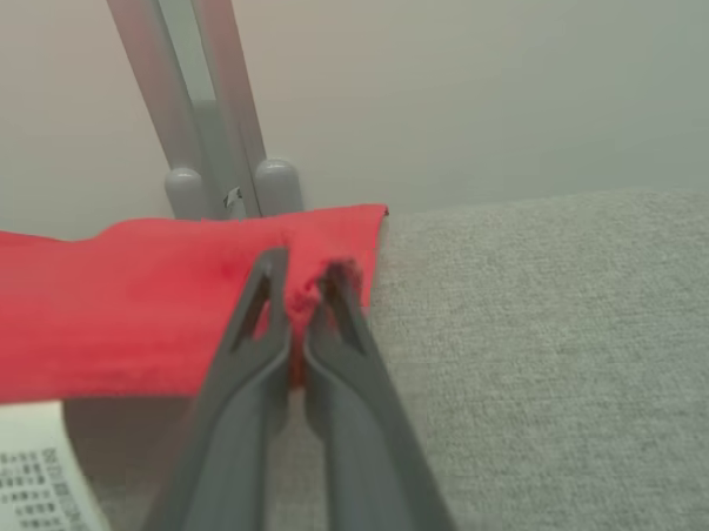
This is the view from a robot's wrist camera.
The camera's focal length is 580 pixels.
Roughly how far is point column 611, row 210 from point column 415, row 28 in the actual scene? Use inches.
About 10.8 in

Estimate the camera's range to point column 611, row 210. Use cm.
About 24.4 cm

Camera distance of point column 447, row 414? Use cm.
About 17.0 cm

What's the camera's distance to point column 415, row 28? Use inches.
About 17.9 in

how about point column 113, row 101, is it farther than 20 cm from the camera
Yes

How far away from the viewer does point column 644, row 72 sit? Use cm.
About 49.6 cm

